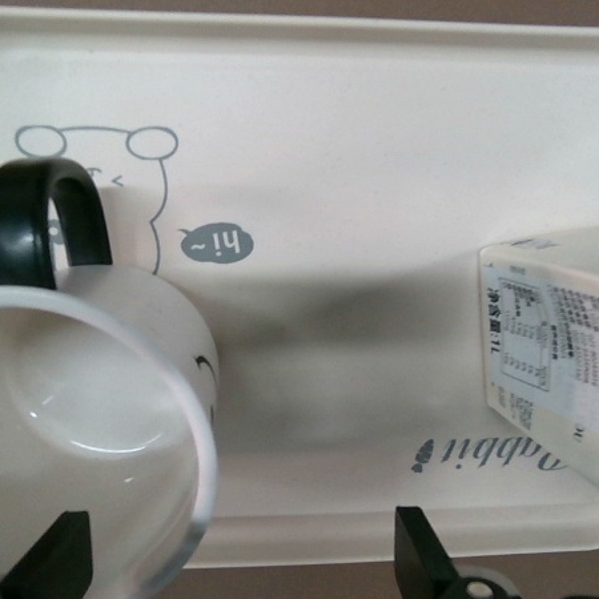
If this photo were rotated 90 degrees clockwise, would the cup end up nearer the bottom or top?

Top.

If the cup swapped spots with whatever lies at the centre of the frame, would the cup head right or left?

Right.

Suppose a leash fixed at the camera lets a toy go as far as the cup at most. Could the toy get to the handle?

Yes.

